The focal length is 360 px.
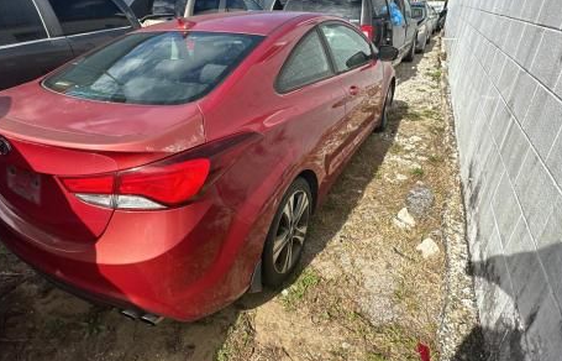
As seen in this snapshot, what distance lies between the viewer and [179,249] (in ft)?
4.67

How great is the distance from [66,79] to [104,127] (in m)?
0.91

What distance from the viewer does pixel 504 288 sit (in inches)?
73.6

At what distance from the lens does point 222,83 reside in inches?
68.0

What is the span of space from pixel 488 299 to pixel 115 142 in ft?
6.52

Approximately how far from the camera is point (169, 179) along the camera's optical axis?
1340mm

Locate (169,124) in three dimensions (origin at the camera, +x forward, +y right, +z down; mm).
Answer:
(1425, -458, -232)

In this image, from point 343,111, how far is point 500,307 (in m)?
1.55

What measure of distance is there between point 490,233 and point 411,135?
272 centimetres

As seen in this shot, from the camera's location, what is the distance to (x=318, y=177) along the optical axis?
2.46m

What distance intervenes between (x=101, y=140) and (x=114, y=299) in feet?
2.25

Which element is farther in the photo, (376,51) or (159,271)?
(376,51)

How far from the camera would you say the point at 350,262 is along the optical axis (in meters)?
2.58

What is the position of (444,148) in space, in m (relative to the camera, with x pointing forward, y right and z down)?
(4.40, 1.87, -0.38)

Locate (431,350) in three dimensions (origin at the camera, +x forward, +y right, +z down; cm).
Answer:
(201, 75, 85)

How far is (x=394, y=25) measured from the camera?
701cm

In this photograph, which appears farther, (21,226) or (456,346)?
(456,346)

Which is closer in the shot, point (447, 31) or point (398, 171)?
point (398, 171)

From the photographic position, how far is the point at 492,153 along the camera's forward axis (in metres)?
2.62

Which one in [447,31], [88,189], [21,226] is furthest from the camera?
[447,31]

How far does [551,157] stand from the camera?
1.66m

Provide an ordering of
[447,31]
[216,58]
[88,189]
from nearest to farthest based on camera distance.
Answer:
[88,189]
[216,58]
[447,31]

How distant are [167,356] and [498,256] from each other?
178cm
